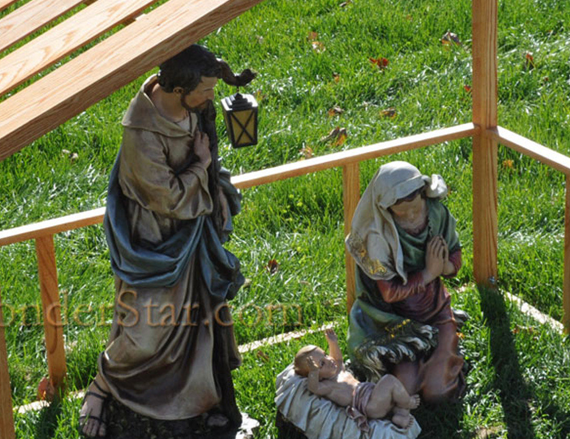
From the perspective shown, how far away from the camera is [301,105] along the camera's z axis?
8.14 meters

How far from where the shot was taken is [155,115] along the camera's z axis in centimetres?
458

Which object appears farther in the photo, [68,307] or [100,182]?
[100,182]

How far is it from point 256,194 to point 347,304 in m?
1.20

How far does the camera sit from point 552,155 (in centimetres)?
586

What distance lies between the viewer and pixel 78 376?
5.74m

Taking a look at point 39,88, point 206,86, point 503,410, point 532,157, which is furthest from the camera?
point 532,157

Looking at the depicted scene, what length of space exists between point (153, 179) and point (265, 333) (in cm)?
178

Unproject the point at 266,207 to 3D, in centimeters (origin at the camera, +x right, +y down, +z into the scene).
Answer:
(-11, -7, 703)

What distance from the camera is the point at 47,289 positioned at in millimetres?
5496

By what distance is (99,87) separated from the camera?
145 inches

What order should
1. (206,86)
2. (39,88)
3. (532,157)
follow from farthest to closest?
1. (532,157)
2. (206,86)
3. (39,88)

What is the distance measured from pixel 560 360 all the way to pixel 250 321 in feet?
5.17

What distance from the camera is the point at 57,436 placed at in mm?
5236

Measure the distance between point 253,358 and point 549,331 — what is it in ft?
4.84

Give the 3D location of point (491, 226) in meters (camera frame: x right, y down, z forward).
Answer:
(1.10, 0.04, 6.35)

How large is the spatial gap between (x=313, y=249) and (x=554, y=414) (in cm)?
177

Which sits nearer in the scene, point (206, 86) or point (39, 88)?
point (39, 88)

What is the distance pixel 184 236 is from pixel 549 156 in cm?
201

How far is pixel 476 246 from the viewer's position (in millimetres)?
6419

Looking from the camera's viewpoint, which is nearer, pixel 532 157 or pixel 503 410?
pixel 503 410

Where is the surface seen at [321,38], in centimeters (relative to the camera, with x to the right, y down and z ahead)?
(27, -135, 890)

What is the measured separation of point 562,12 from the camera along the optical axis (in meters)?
9.18
